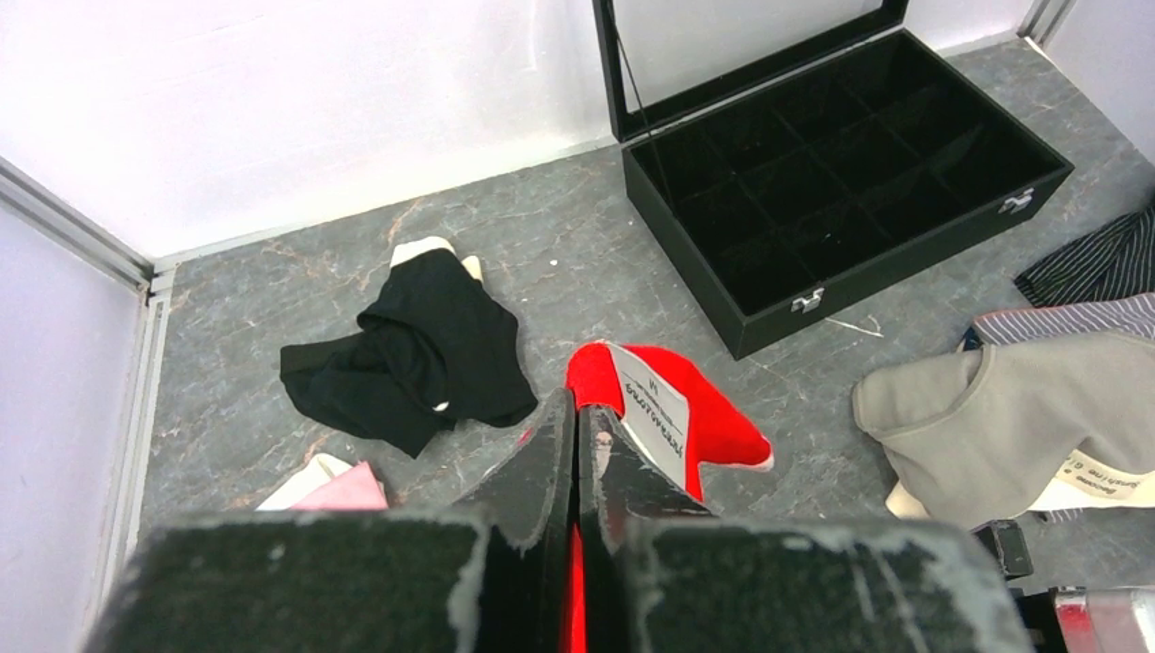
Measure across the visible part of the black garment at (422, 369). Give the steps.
Real span ≈ 19.7 cm
Edges: (339, 429), (505, 310)
Span in the image = sqrt((505 - 339)^2 + (429 - 310)^2) = 204 px
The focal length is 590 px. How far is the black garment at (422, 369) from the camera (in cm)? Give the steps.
Depth = focal length * real span / span in the image = 590 * 19.7 / 204 = 57.0 cm
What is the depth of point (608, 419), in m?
0.118
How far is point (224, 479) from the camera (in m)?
0.586
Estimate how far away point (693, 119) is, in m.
0.621
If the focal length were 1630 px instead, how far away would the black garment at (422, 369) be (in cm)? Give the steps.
Depth = focal length * real span / span in the image = 1630 * 19.7 / 204 = 157.4 cm
